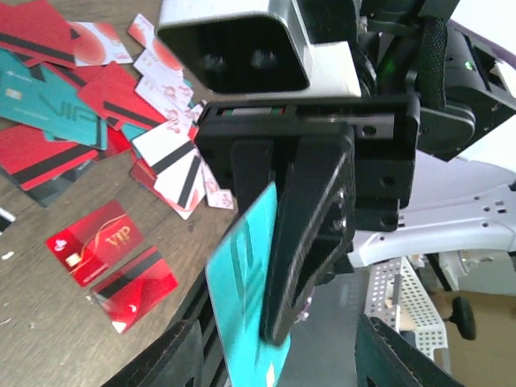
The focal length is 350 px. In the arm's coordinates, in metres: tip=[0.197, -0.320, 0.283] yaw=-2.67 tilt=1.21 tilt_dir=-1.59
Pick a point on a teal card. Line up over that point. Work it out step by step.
Teal card: at (237, 267)
Where the gripper would land: (237, 345)
Gap right in the picture ~ -0.010 m
Gap up in the picture ~ 0.020 m
Picture right, in the arm's axes = (cos(yaw), sin(yaw)) = (cos(-2.67), sin(-2.67)) = (-0.891, -0.454)
Picture up, in the arm's axes = (-sin(yaw), cos(yaw)) = (0.454, -0.891)
Move = gap right * picture right + gap up * picture up = -0.010 * (-0.891, -0.454) + 0.020 * (0.454, -0.891) = (0.018, -0.013) m
New position = tip + move = (0.197, -0.320) + (0.018, -0.013) = (0.215, -0.333) m
Distance to move = sqrt(0.018**2 + (-0.013)**2) = 0.022 m
Lined up before moving (within 0.02 m)? 0.022 >= 0.02, so no
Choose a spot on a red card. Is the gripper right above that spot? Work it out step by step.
Red card: at (95, 242)
Where the gripper would land: (237, 345)
Gap right in the picture ~ 0.046 m, ignoring height (the point only appears left of the landing spot because of the viewpoint)
Gap up in the picture ~ 0.130 m
Picture right, in the arm's axes = (cos(yaw), sin(yaw)) = (cos(-2.67), sin(-2.67)) = (-0.891, -0.454)
Picture up, in the arm's axes = (-sin(yaw), cos(yaw)) = (0.454, -0.891)
Move = gap right * picture right + gap up * picture up = 0.046 * (-0.891, -0.454) + 0.130 * (0.454, -0.891) = (0.018, -0.137) m
New position = tip + move = (0.197, -0.320) + (0.018, -0.137) = (0.215, -0.457) m
Distance to move = sqrt(0.018**2 + (-0.137)**2) = 0.138 m
Lined up (within 0.02 m)? 0.138 >= 0.02, so no
